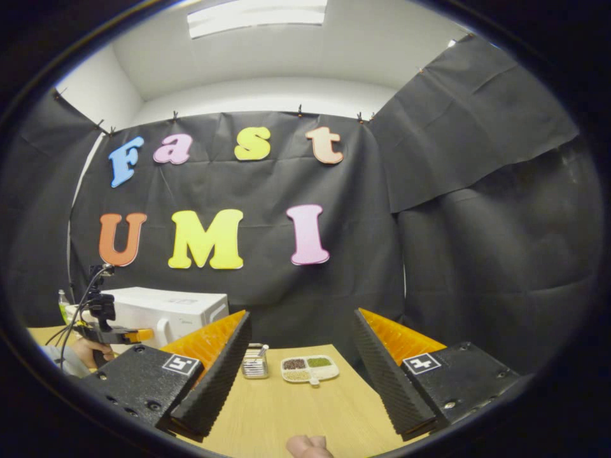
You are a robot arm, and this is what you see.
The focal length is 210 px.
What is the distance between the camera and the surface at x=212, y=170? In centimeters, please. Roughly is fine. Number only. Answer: 95
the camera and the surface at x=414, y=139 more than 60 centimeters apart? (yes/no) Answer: yes
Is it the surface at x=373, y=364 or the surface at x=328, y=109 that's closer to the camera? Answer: surface at x=373, y=364
